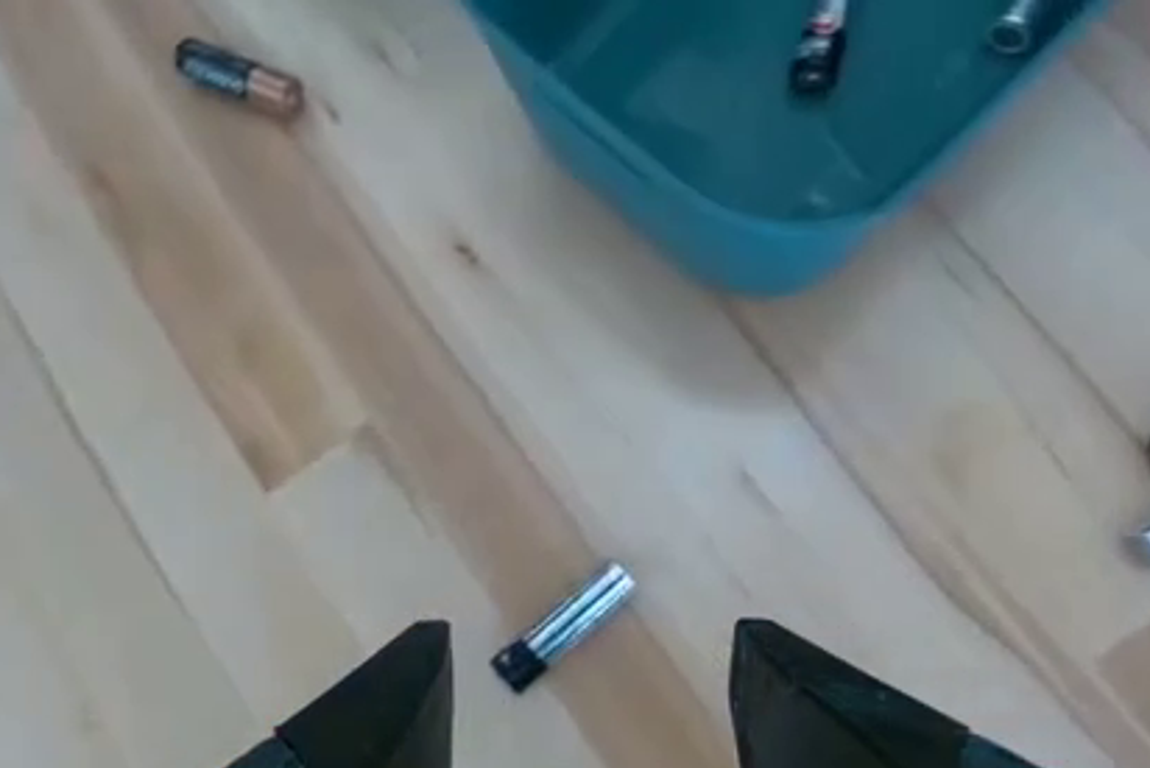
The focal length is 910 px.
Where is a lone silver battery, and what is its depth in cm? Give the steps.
Pixel: (562, 626)
Edge pixels: (503, 677), (629, 575)
Size in pixels = sqrt((629 - 503)^2 + (677 - 575)^2) = 162 px
Physical size ≈ 4.9 cm
Distance = focal length * physical size / size in pixels = 910 * 4.9 / 162 = 27.5 cm
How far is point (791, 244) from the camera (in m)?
0.218
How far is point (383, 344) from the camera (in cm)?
30.7
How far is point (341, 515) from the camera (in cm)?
30.0
